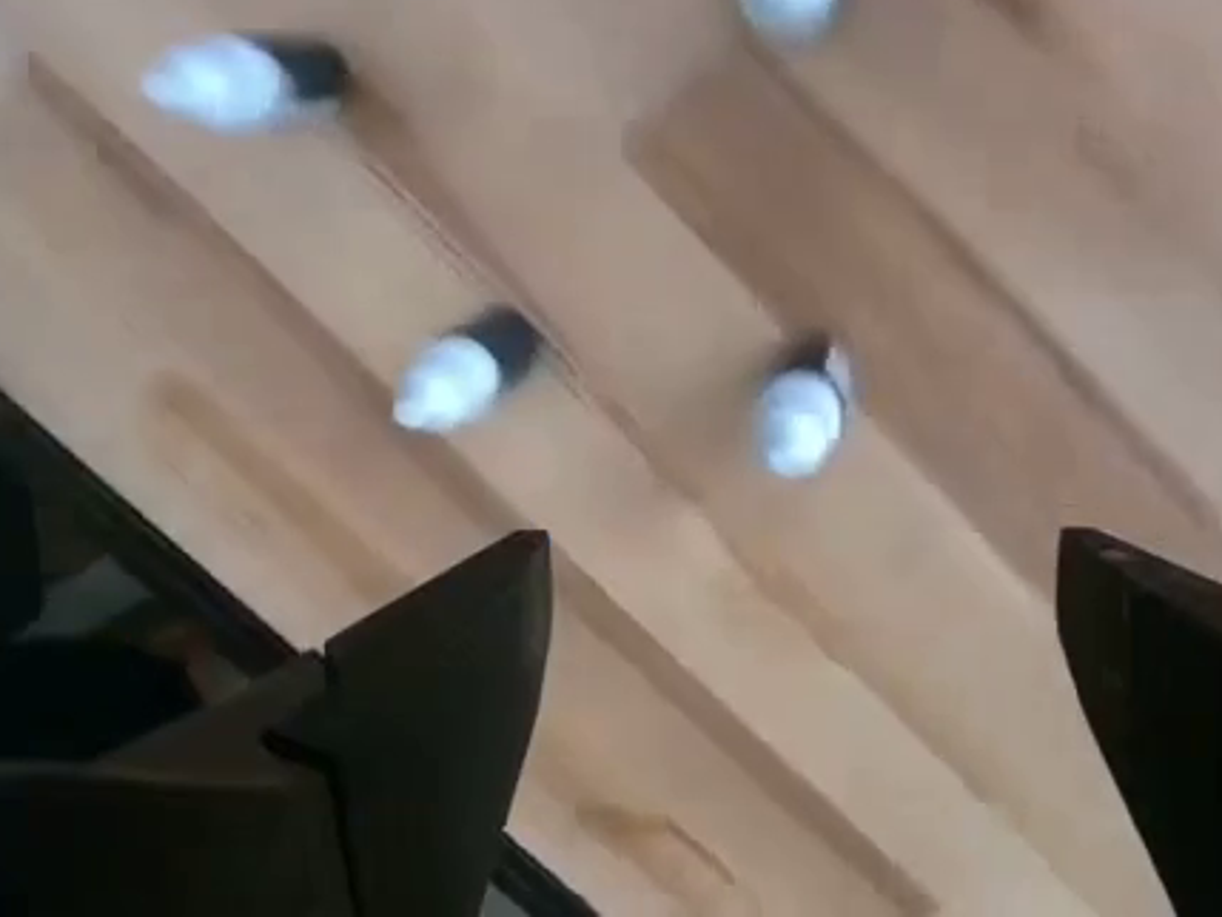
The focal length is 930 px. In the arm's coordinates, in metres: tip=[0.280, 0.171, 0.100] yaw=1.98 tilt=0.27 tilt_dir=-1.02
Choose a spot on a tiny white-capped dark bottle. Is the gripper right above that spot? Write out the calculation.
Tiny white-capped dark bottle: pixel (474, 363)
Where the gripper would land: (897, 320)
Gap right in the picture ≈ -0.082 m
Gap up in the picture ≈ -0.006 m
Picture right, in the arm's axes = (cos(yaw), sin(yaw)) = (cos(1.98), sin(1.98)) = (-0.398, 0.917)
Picture up, in the arm's axes = (-sin(yaw), cos(yaw)) = (-0.917, -0.398)
Move = gap right × picture right + gap up × picture up = -0.082 × (-0.398, 0.917) + (-0.006) × (-0.917, -0.398) = (0.038, -0.073) m
New position = tip + move = (0.280, 0.171) + (0.038, -0.073) = (0.318, 0.098) m
Length of the move = √(0.038² + (-0.073)²) = 0.082 m
Lined up (within 0.02 m)? 0.082 ≥ 0.02, so no
